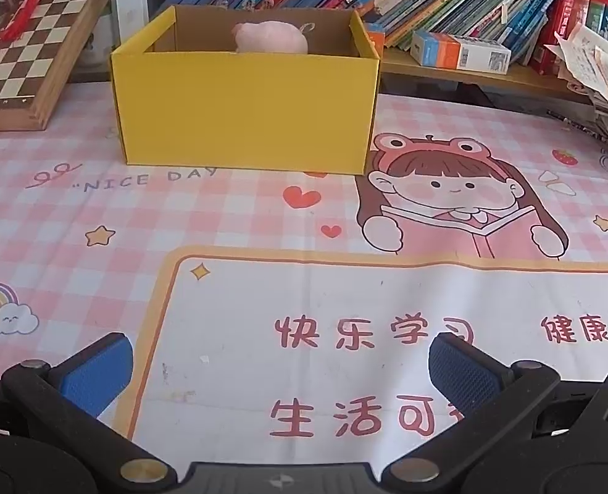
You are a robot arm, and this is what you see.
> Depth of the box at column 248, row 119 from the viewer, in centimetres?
40
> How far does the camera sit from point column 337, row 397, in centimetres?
26
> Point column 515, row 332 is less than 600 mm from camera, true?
yep
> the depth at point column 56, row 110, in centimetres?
53
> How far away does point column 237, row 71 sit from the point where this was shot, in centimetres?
37
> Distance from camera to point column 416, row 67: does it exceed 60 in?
nope
